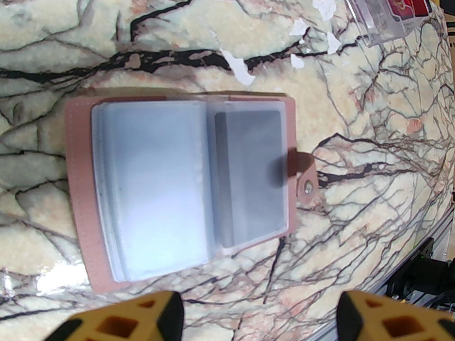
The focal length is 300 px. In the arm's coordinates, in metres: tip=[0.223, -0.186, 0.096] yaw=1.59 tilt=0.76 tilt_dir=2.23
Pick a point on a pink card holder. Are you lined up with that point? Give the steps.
Pink card holder: pixel (178, 182)
Spot straight below the gripper: (157, 235)
Offset right in the image ≈ 0.013 m
Offset up in the image ≈ 0.028 m
Image right, in the arm's axes = (cos(yaw), sin(yaw)) = (cos(1.59), sin(1.59)) = (-0.019, 1.000)
Image up, in the arm's axes = (-sin(yaw), cos(yaw)) = (-1.000, -0.019)
Move = offset right × image right + offset up × image up = 0.013 × (-0.019, 1.000) + 0.028 × (-1.000, -0.019) = (-0.028, 0.012) m
New position = tip + move = (0.223, -0.186) + (-0.028, 0.012) = (0.195, -0.174) m
Length of the move = √((-0.028)² + 0.012²) = 0.030 m
Lined up (within 0.02 m)? 0.030 ≥ 0.02, so no
